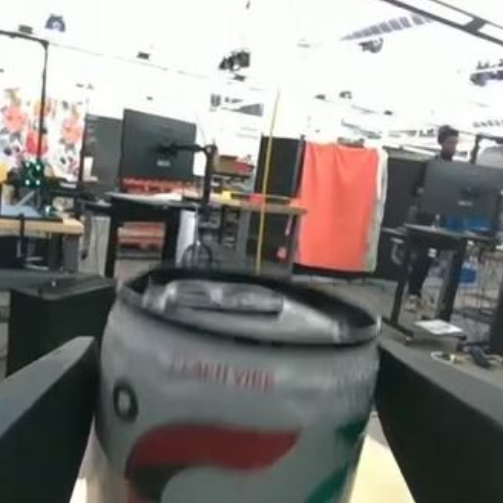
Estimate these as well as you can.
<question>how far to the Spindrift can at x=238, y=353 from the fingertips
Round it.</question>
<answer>4 cm</answer>
